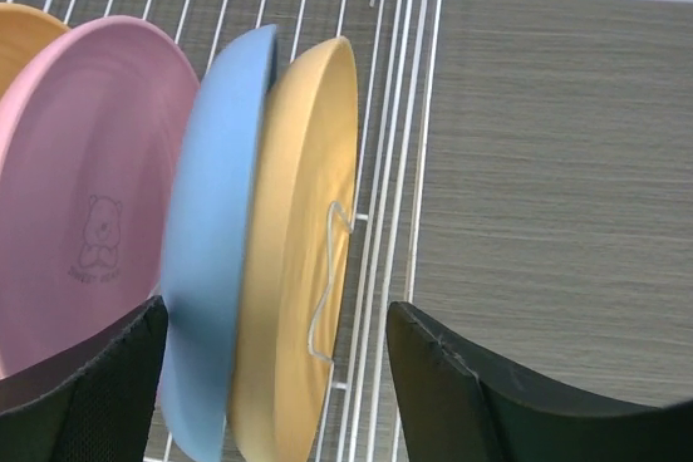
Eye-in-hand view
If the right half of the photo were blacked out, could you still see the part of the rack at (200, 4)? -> Yes.
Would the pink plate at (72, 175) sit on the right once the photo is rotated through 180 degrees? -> Yes.
